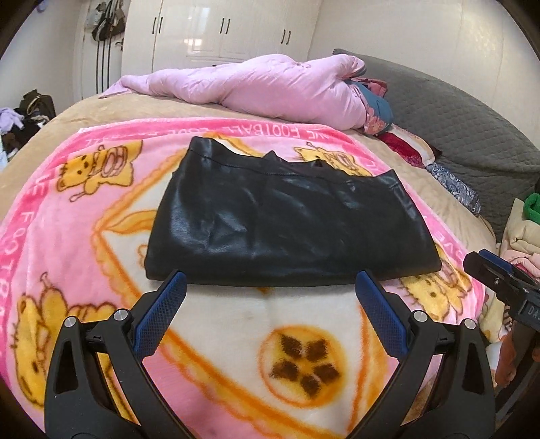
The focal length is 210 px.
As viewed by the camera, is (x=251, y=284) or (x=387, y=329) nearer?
(x=387, y=329)

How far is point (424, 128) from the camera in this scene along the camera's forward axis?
1004mm

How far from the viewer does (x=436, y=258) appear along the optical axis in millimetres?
285

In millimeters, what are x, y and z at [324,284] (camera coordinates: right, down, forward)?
(66, 84, 236)

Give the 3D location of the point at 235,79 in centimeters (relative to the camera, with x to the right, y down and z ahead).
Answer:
(-14.0, -54.9, 70.6)

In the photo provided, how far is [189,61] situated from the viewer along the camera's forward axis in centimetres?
180.9

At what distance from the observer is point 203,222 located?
9.17 inches

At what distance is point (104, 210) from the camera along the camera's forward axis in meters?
0.257

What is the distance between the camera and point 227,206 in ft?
0.852

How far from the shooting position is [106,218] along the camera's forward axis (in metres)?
0.247

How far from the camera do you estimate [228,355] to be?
16.1 centimetres

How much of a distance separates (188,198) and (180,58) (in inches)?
99.10

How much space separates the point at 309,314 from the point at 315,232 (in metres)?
0.105

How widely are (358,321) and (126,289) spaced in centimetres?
27.1

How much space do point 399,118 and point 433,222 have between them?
1.141 m

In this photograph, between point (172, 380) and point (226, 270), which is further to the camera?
point (226, 270)

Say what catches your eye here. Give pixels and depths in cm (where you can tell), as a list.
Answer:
- pink cartoon blanket (78, 216)
- black leather garment (280, 220): 26.8 cm
- pink duvet (263, 88): 71.2 cm
- grey headboard (466, 128)

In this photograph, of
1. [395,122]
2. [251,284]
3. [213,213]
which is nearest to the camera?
[251,284]
